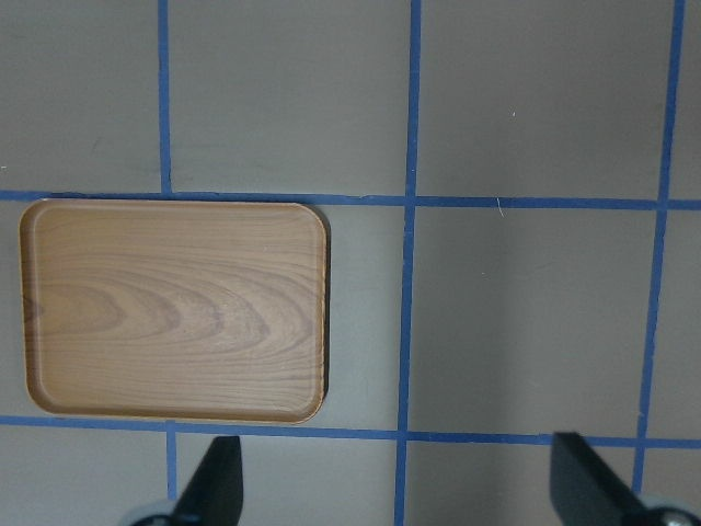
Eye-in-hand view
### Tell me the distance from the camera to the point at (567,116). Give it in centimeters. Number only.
48

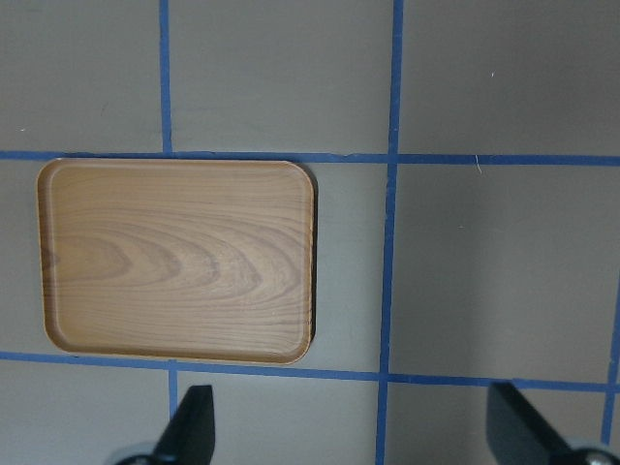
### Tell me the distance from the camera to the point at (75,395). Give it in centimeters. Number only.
54

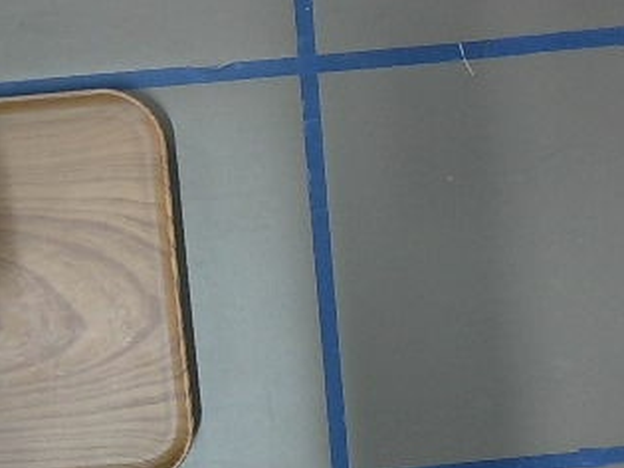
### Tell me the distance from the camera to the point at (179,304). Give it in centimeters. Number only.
51

